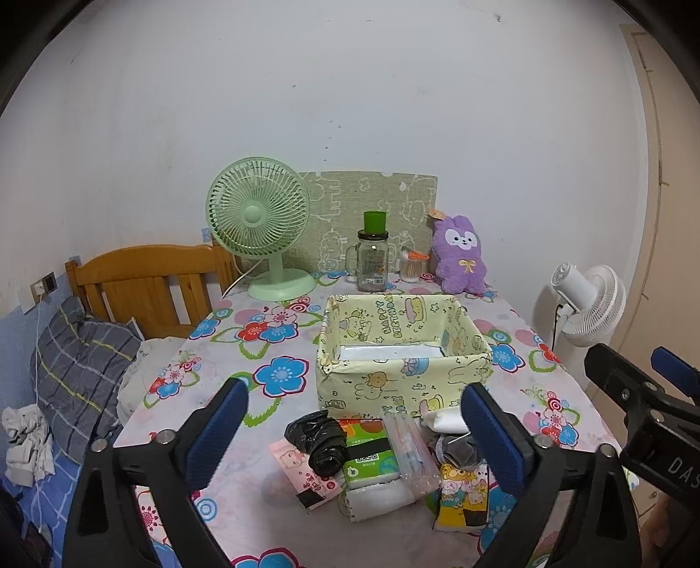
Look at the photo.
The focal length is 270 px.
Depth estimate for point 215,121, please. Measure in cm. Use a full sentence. The depth of point 215,121 is 55.9cm.
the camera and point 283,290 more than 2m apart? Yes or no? No.
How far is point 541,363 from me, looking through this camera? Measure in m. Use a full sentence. The distance between the lens and point 541,363 is 0.390m.
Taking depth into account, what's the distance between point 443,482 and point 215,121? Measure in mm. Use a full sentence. The estimated distance from point 215,121 to point 443,482 is 915mm.
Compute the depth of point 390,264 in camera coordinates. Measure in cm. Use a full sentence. Point 390,264 is at a depth of 77.0cm.
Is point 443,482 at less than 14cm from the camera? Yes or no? No.
